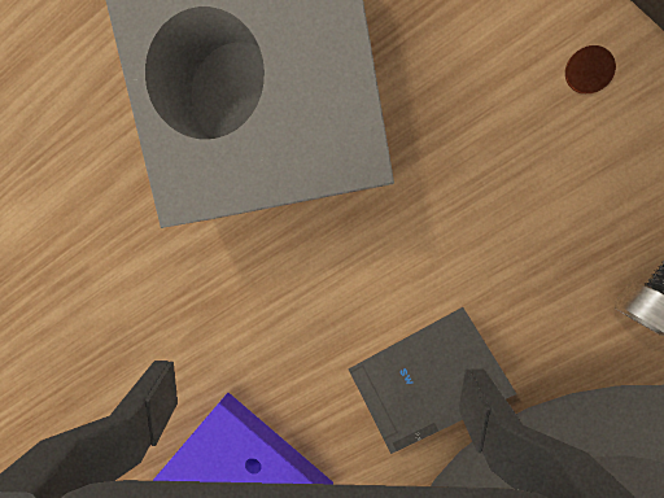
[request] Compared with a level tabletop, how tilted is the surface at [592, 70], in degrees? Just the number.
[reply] 0
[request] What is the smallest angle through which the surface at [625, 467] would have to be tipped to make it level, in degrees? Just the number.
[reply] 0
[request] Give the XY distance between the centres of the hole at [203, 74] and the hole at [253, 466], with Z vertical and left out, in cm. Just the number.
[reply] 20.9
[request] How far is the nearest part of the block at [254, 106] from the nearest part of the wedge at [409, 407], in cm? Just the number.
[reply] 7.6
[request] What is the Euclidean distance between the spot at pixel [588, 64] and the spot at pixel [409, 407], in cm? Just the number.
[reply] 19.4
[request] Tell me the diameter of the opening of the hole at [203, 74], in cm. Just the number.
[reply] 5.3
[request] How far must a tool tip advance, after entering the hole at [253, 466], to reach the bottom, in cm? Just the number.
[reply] 1.1
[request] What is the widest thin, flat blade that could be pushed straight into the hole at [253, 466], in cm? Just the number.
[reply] 1.0
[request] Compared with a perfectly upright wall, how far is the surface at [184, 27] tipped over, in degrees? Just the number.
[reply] 0
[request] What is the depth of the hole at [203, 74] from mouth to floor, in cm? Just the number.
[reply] 4.1
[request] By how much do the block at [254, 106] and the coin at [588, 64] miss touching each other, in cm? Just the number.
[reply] 8.9
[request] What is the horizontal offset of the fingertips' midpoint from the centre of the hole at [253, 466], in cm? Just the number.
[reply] 10.1
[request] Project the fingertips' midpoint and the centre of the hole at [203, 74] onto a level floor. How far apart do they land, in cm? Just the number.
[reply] 13.3
